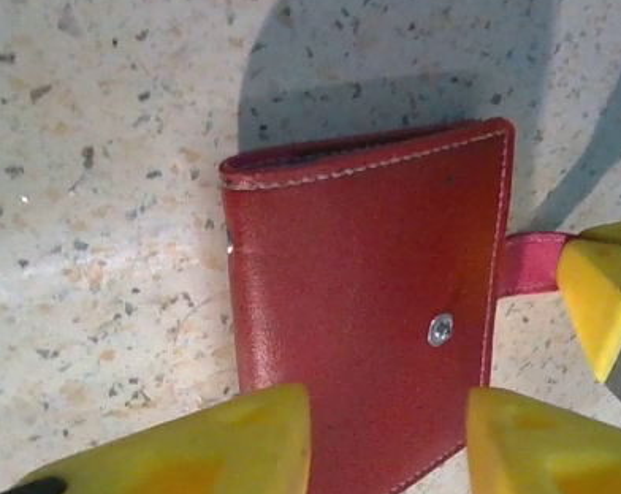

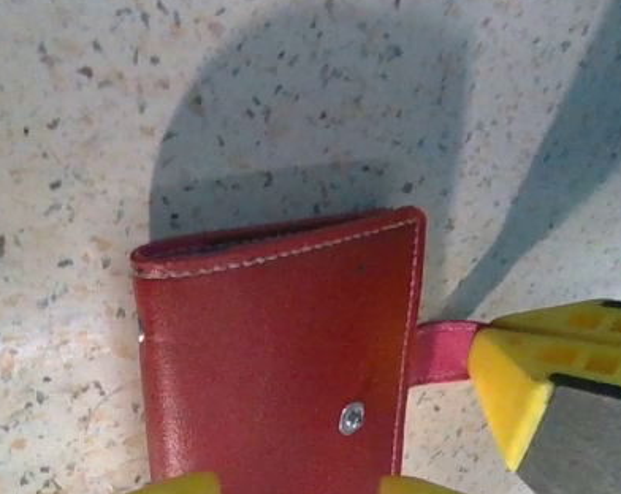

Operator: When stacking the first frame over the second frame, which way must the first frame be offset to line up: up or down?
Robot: Down
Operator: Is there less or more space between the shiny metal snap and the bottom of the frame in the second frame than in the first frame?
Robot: Less
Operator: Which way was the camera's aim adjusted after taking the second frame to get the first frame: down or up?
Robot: Down
